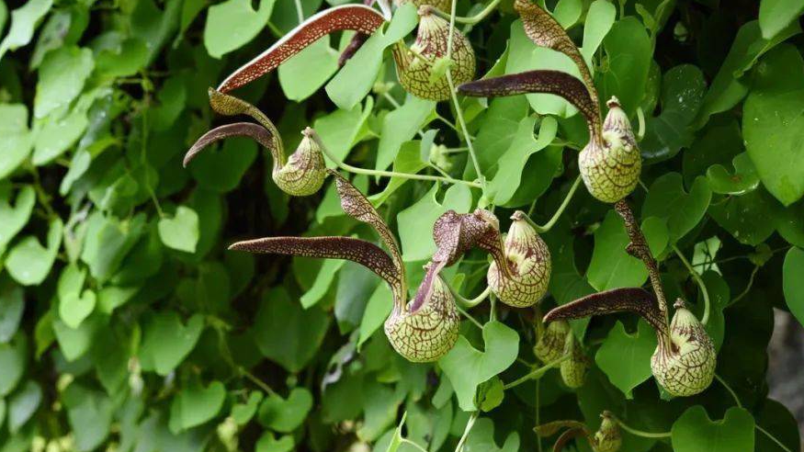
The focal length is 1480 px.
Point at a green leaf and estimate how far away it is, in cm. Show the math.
Position in the image: (790, 119)
Edge pixels: (780, 200), (796, 50)
Span in pixels = √((796 - 780)² + (200 - 50)²) = 151 px
Real span ≈ 5.0 cm
Distance = focal length · real span / span in pixels = 1480 · 5.0 / 151 = 49.0 cm
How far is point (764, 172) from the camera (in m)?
0.486
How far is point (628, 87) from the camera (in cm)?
51.3
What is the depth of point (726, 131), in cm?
53.2
